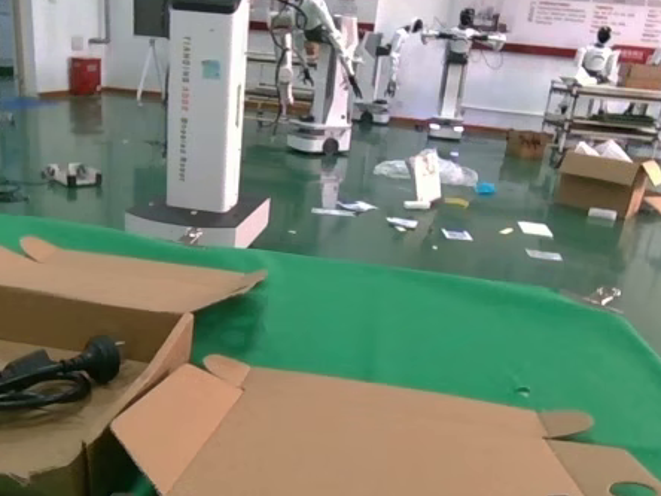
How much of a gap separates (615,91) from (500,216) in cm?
272.2

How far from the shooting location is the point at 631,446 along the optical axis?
1.533 ft

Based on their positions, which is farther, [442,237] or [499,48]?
[499,48]

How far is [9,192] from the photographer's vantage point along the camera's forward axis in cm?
346.7

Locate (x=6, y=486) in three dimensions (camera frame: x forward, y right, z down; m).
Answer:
(0.303, -0.177, 0.131)

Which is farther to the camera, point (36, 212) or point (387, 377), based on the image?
point (36, 212)

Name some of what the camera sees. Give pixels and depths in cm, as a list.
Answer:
- large squarish lid panel [411, 458]: 37.9 cm

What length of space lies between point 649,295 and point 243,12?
2.384 m

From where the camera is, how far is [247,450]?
13.99 inches

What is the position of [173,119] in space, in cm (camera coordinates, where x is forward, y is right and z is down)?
(248.6, -67.6, -54.9)

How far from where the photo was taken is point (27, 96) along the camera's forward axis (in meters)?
6.462

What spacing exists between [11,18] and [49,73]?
0.645 metres

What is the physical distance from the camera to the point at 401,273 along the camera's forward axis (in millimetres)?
748

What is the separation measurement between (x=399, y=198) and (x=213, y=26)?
7.319 ft

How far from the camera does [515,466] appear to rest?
15.38 inches

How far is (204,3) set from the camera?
2.341 m

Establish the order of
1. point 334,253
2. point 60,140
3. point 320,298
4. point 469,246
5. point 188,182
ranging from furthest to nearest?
point 60,140, point 469,246, point 334,253, point 188,182, point 320,298

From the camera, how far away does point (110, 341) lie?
0.447 metres
